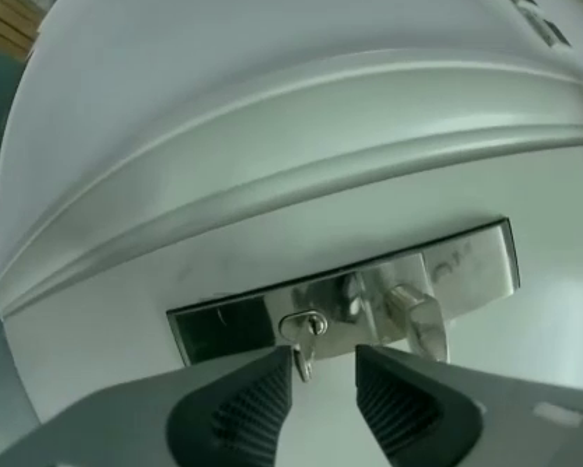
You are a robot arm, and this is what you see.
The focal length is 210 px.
Prompt: How far away from the viewer does point 459,256 sit in millimeters? Answer in a sentence.
Response: It's about 131 mm away.

Prompt: How far away from the viewer does point 341,73 sit in millimeters? Answer in a sentence.
Response: It's about 144 mm away.

Prompt: How far away from the viewer does point 196,354 sit in millimeters? Answer in a sentence.
Response: It's about 171 mm away.

Prompt: How far away from the viewer does point 483,249 sit in millimeters? Answer in a sentence.
Response: It's about 127 mm away.

Prompt: How far away from the viewer does point 368,266 sit in millimeters? Answer in a sentence.
Response: It's about 144 mm away.

Prompt: How far away from the viewer does point 483,116 sit in millimeters? Answer in a sentence.
Response: It's about 132 mm away.

Prompt: At what distance from the camera does point 344,386 appear in millimeters? Answer in a sentence.
Response: That's 148 mm.

